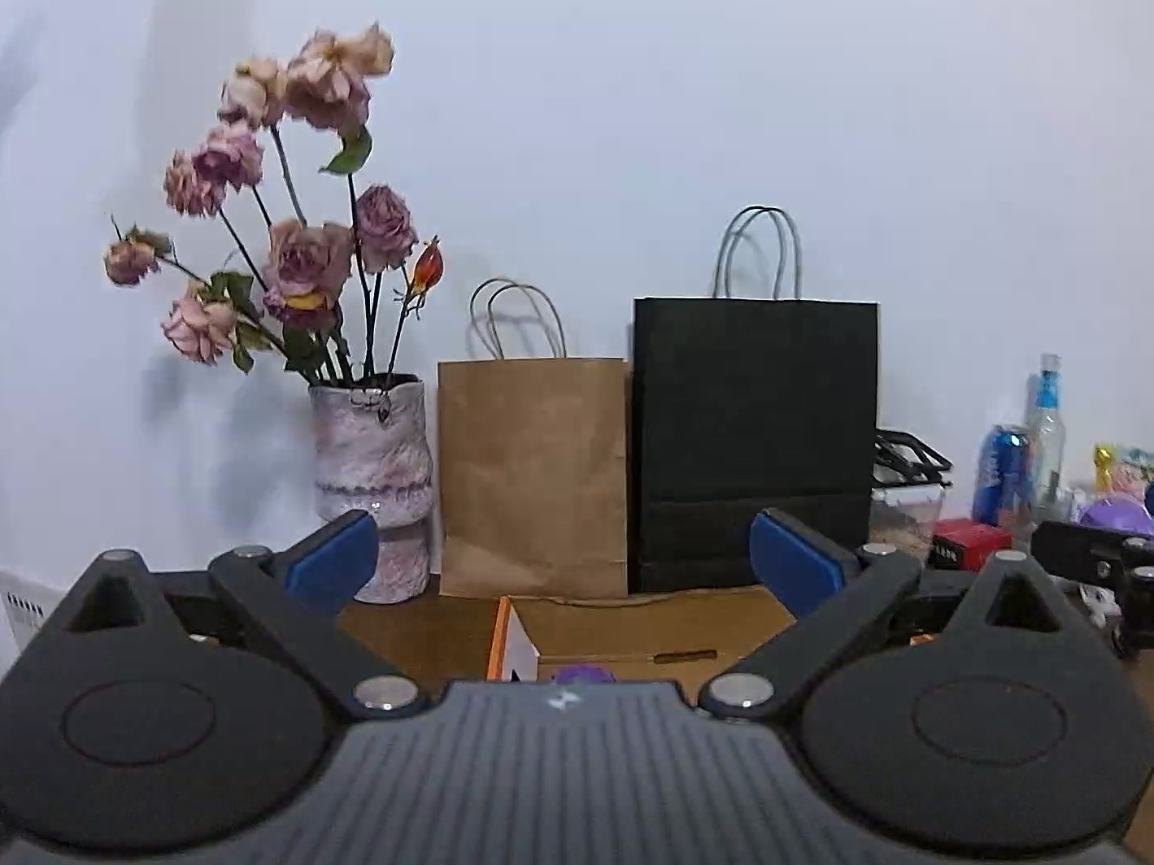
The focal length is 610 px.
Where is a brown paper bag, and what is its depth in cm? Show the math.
Location: (530, 434)
Endpoints: (438, 439), (625, 438)
Size in pixels = √((625 - 438)² + (439 - 438)²) = 187 px
True size ≈ 20.6 cm
Depth = focal length · true size / size in pixels = 610 · 20.6 / 187 = 67.2 cm
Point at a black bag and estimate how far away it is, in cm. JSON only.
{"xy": [752, 397], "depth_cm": 58.3}
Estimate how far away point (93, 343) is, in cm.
70.4
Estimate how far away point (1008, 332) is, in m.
0.678
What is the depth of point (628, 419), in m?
0.640
